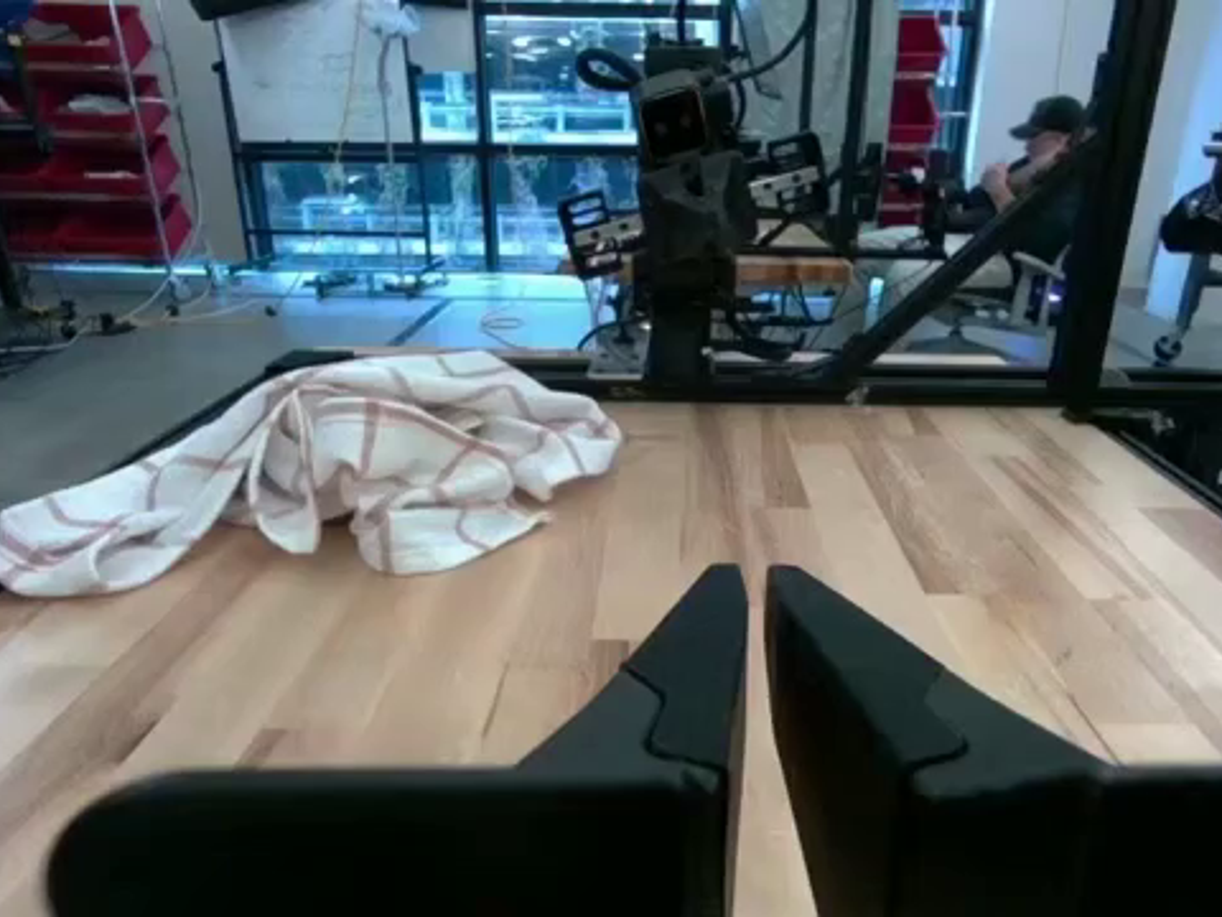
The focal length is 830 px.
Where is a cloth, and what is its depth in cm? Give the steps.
Location: (388, 441)
Edges: (80, 485), (614, 451)
Apparent span = sqrt((614 - 80)^2 + (485 - 451)^2) = 535 px
True span: about 34.4 cm
Depth = focal length * true span / apparent span = 830 * 34.4 / 535 = 53.4 cm
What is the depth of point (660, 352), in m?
0.771
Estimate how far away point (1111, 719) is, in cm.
36.6
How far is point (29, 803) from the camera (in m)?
0.312
